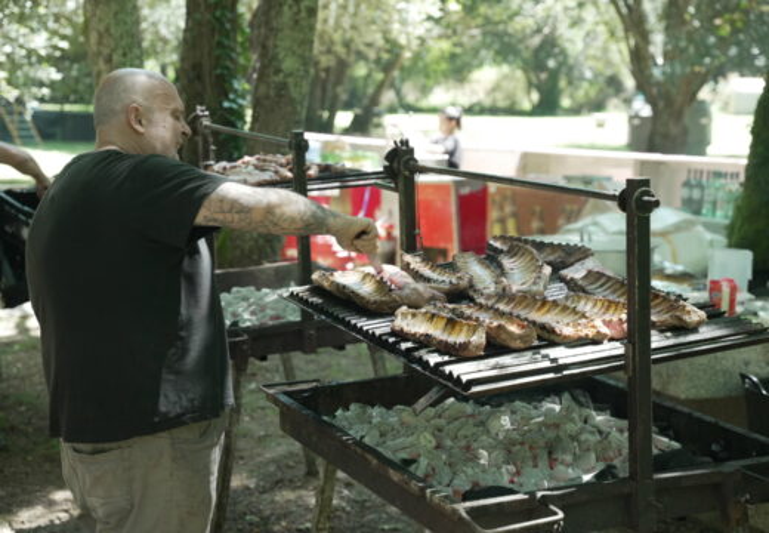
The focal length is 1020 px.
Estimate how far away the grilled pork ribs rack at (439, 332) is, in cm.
318.4
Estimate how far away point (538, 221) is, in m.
10.773
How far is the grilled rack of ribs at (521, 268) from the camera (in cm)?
393.4
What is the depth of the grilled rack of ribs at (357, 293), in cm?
379.5
